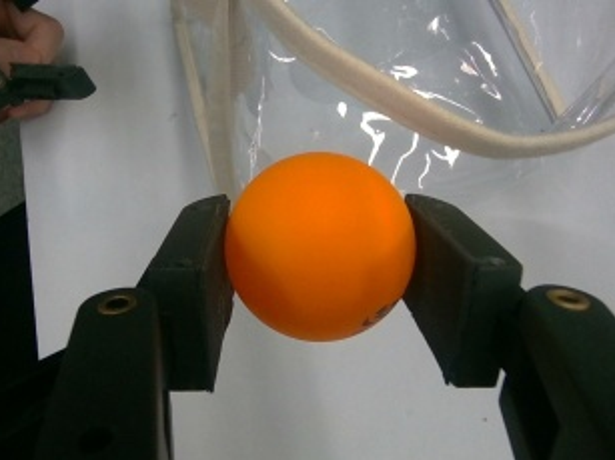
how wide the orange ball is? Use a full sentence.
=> Width-wise, the orange ball comes in at 4.2 cm.
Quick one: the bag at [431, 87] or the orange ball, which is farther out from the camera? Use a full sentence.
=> Ranking the orange ball and the bag at [431, 87] by depth, the farther comes out as the bag.
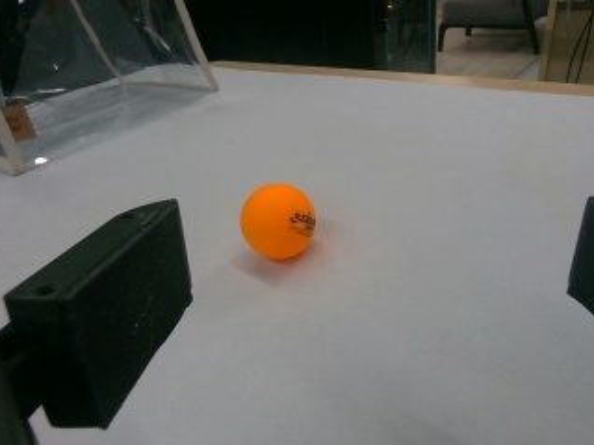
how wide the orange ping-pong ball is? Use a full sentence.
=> Width-wise, the orange ping-pong ball comes in at 3.9 cm.
